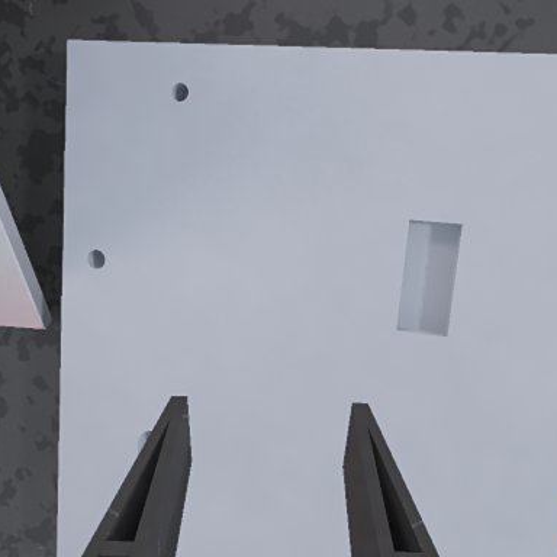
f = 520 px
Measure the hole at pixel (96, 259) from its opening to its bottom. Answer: About 8 millimeters.
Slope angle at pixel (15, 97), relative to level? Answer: About 0°.
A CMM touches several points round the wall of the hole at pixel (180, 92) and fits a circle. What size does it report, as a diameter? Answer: About 5 millimeters.
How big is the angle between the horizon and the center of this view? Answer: About 77°.
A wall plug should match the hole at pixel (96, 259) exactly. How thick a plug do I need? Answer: About 6 millimeters.
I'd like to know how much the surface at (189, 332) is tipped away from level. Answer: About 0°.
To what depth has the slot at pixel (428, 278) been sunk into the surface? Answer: About 5 millimeters.
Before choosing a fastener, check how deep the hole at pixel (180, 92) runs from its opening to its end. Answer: About 10 millimeters.
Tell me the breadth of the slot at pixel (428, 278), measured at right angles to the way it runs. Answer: About 14 millimeters.
